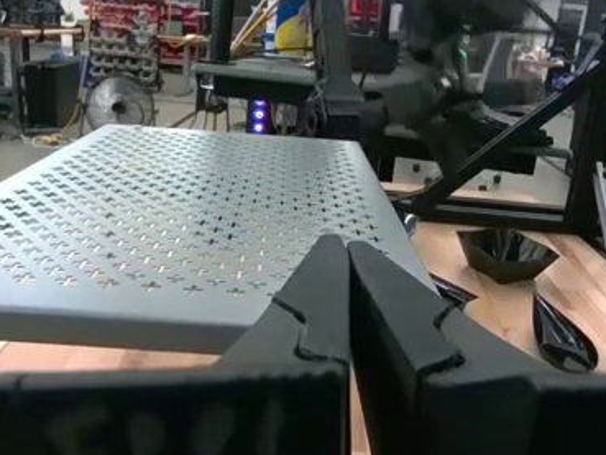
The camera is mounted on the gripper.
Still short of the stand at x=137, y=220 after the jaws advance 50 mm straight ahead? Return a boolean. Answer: True
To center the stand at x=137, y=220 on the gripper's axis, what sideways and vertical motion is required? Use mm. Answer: The alignment correction needed for the stand at x=137, y=220 in the end effector's frame is 91 mm left and 55 mm down.
